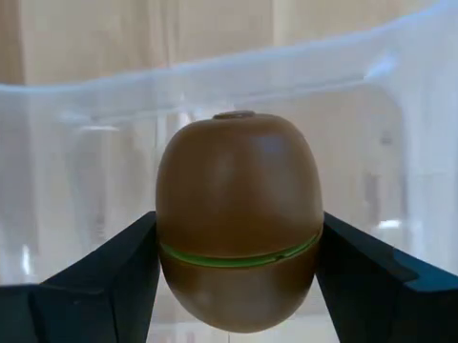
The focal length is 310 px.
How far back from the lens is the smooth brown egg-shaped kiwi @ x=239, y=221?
About 8.1 centimeters.
